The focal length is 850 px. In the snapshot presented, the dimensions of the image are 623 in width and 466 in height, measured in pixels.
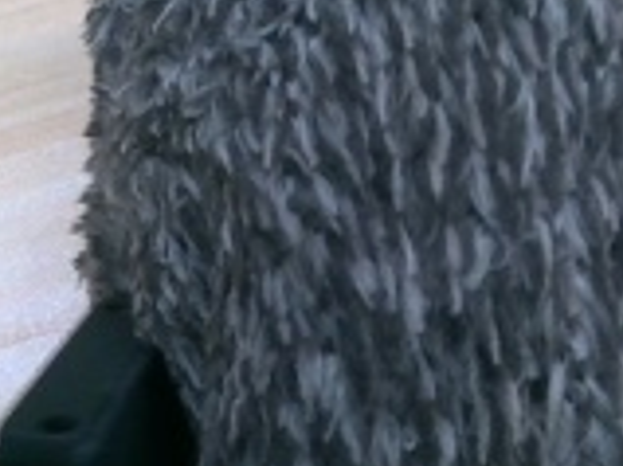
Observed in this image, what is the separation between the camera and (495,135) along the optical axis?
0.074m

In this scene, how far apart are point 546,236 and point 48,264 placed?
9.4 cm

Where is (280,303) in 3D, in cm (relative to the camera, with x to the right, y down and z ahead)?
(-0.3, 0.6, 7.3)

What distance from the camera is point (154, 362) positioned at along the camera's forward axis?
84mm

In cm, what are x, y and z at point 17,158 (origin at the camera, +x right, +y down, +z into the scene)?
(-5.1, -1.3, 15.1)

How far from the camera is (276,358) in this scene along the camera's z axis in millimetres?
72

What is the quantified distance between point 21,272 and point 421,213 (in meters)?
0.089

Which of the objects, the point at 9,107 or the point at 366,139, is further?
the point at 9,107

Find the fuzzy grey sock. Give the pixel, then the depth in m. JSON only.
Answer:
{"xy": [417, 323], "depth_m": 0.071}

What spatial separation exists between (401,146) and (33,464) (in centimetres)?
4.1

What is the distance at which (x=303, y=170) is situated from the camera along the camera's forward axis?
2.93 inches

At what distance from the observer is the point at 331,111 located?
0.247 ft

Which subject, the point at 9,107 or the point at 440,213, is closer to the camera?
the point at 440,213

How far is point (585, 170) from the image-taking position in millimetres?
74

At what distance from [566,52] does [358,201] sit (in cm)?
2.3

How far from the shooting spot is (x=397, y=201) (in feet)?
0.238

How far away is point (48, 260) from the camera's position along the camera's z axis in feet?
0.466
